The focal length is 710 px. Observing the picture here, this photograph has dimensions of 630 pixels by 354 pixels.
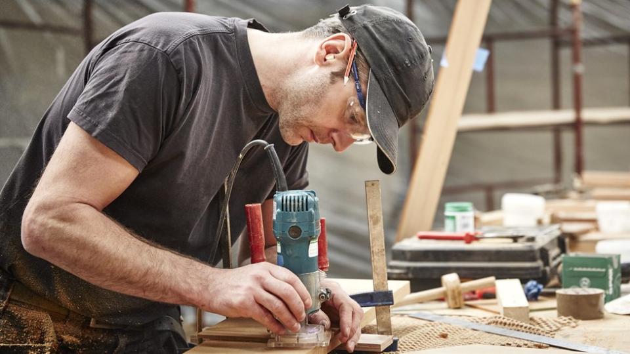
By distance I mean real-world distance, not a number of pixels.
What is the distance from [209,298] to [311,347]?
23 centimetres

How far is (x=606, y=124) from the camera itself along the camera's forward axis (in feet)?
17.2

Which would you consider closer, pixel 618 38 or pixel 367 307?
pixel 367 307

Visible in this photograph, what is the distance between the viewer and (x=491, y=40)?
18.4 ft

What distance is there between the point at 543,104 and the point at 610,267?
402cm

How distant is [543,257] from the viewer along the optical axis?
235 centimetres

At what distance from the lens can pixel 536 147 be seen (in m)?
5.97

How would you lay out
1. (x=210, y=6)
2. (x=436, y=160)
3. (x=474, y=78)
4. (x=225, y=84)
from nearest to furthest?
(x=225, y=84), (x=436, y=160), (x=210, y=6), (x=474, y=78)

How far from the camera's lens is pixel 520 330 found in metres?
1.80

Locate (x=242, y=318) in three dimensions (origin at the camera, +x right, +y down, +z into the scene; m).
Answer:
(-0.17, 0.33, 1.63)

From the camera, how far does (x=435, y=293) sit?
2.21 m

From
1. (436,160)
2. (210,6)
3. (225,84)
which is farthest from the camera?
(210,6)

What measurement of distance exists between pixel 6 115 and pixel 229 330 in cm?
203

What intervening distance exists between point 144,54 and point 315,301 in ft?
2.01

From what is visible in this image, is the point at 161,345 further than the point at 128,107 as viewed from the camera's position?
Yes

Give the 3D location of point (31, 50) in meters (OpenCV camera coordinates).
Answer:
(-1.32, -0.59, 3.28)

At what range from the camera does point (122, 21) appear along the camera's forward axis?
3.58 meters

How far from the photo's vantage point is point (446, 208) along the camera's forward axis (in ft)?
8.97

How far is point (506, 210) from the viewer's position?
316 centimetres

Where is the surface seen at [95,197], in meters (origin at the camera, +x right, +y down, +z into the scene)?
(-0.43, 0.04, 1.37)

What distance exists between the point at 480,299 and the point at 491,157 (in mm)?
3617

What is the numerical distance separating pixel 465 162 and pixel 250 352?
4399 millimetres

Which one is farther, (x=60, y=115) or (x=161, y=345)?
(x=161, y=345)
